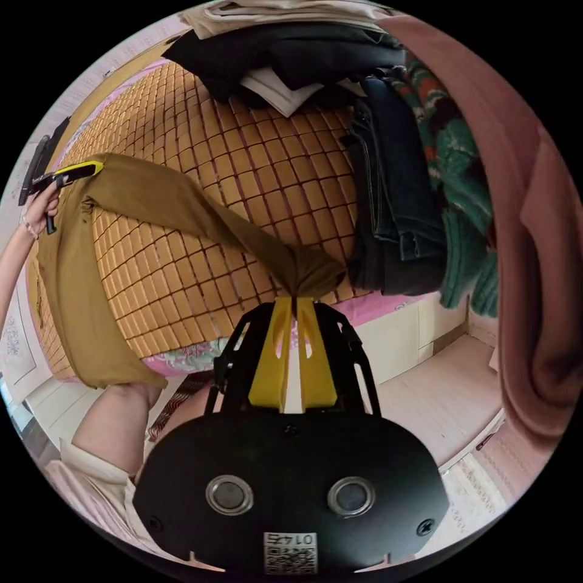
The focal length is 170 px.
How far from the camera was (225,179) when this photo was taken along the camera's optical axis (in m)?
0.17

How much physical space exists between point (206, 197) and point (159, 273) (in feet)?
0.38

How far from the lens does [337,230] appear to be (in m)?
0.18

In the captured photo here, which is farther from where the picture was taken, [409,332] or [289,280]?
[409,332]

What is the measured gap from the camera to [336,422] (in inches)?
1.80

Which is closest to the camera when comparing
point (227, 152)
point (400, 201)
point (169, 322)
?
point (400, 201)

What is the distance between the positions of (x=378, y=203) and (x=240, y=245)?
0.15 metres

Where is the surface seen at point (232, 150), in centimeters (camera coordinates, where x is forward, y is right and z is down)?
(15.8, -7.4, -18.1)

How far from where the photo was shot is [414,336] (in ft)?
2.47

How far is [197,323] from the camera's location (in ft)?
0.67

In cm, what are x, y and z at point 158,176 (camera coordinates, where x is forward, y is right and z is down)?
(15.1, -17.8, -16.1)

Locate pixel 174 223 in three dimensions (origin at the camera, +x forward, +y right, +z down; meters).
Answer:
(0.170, -0.145, -0.091)

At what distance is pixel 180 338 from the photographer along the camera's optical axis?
20.4cm

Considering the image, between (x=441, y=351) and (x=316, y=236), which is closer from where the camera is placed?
(x=316, y=236)

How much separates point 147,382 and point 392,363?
3.263 feet

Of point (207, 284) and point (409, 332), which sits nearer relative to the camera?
point (207, 284)

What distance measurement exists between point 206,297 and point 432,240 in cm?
24.1

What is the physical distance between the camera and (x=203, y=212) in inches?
6.66

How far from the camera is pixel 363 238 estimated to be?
0.17 m

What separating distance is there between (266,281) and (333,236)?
9.3 centimetres

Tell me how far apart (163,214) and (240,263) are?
0.12 metres

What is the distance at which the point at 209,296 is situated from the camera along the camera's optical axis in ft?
0.64

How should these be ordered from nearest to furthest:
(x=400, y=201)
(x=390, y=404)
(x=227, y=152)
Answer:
(x=400, y=201)
(x=227, y=152)
(x=390, y=404)
